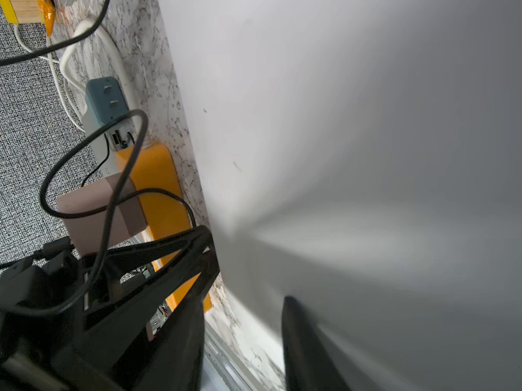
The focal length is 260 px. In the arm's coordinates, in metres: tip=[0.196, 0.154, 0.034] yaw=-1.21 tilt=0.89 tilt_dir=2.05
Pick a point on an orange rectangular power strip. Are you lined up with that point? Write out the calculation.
Orange rectangular power strip: at (157, 181)
Going straight down, the gripper lands at: (278, 289)
Error right in the picture ≈ -0.124 m
Error up in the picture ≈ -0.018 m, ignoring height (the point only appears above the landing spot because of the viewpoint)
Picture right, in the arm's axes = (cos(yaw), sin(yaw)) = (cos(-1.21), sin(-1.21)) = (0.353, -0.936)
Picture up, in the arm's axes = (-sin(yaw), cos(yaw)) = (0.936, 0.353)
Move = error right * picture right + error up * picture up = -0.124 * (0.353, -0.936) + (-0.018) * (0.936, 0.353) = (-0.061, 0.110) m
New position = tip + move = (0.196, 0.154) + (-0.061, 0.110) = (0.135, 0.264) m
Length of the move = sqrt((-0.061)^2 + 0.110^2) = 0.126 m
Lined up (within 0.02 m)? 0.126 >= 0.02, so no
